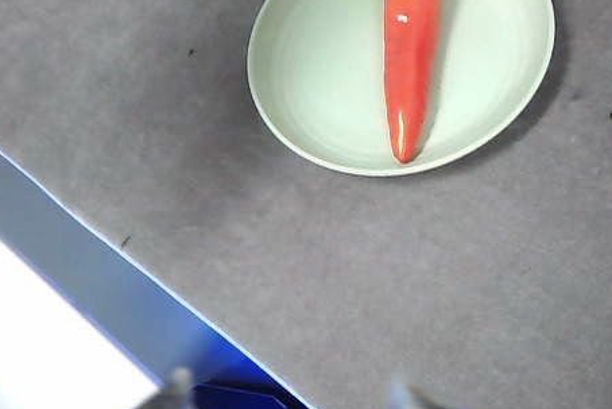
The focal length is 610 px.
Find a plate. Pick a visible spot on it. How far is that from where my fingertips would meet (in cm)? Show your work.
Where the fingertips would meet: pixel (293, 390), depth ~ 13.4 cm
Plate: pixel (314, 51), depth ~ 43.5 cm
Ahead = object depth - fingertip depth = 43.5 - 13.4 = 30.1 cm
Right of the fingertips ~ 1.5 cm
Down from the fingertips ~ -18.4 cm
Distance = sqrt(ahead**2 + right**2 + down**2) = sqrt(30.1**2 + 1.5**2 + (-18.4)**2) = 35.3 cm
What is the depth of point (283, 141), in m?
0.400
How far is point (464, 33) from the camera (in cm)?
41.3
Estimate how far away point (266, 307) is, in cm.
39.1
